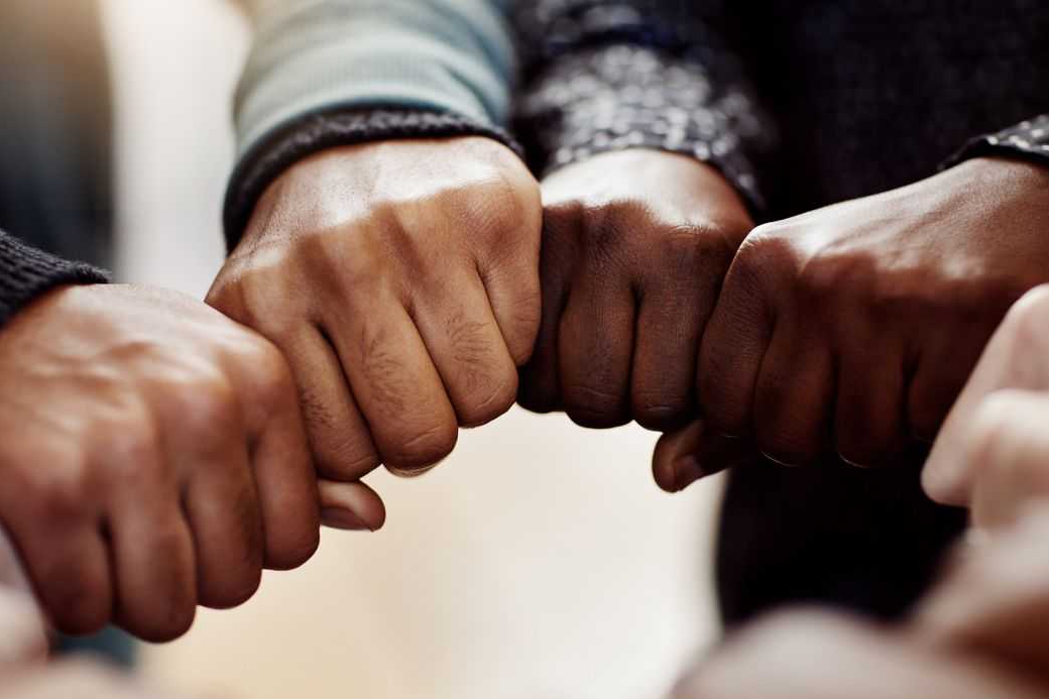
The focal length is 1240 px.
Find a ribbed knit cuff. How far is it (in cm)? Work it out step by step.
Position in the image: (328, 139)
Edges: (230, 182), (499, 129)
Apparent span = √((499 - 230)² + (182 - 129)²) = 274 px
True span ≈ 7.6 cm
Depth = focal length × true span / apparent span = 1240 × 7.6 / 274 = 34.4 cm
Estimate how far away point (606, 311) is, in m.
0.326
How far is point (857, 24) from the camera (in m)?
0.419
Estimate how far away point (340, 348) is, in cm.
30.8
